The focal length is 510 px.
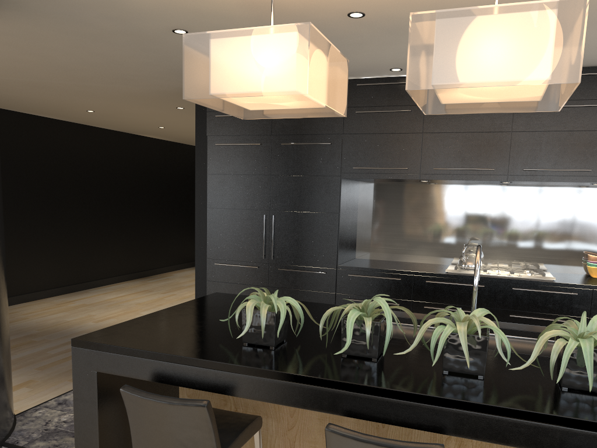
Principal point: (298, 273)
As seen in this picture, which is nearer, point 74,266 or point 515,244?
point 515,244

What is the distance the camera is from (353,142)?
185 inches

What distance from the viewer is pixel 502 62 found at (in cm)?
167

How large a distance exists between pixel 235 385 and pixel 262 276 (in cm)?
337

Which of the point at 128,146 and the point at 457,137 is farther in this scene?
the point at 128,146

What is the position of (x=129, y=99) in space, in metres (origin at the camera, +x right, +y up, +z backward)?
(-1.98, 2.04, -6.04)

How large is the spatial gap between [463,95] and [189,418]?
1590 millimetres

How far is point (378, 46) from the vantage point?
12.0 ft

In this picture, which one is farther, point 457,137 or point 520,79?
point 457,137

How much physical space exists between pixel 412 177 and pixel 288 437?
2.86 m

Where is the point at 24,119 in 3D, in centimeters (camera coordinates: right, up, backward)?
(-392, 220, -735)

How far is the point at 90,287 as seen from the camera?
28.9 feet

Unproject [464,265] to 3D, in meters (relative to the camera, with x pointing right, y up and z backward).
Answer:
(1.50, 0.07, -4.65)

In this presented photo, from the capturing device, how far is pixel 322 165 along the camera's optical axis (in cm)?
482

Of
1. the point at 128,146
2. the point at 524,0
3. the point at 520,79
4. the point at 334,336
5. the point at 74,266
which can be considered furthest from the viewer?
the point at 128,146

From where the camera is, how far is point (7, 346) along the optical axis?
9.95 ft

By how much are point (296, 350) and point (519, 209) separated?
370 cm

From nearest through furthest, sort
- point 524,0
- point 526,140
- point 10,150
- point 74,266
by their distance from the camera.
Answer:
point 524,0, point 526,140, point 10,150, point 74,266

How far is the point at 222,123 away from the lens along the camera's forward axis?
5126 millimetres

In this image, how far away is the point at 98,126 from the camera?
871 cm

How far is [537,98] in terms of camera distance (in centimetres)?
201

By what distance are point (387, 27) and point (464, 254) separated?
217 centimetres

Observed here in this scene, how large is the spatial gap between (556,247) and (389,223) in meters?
1.59
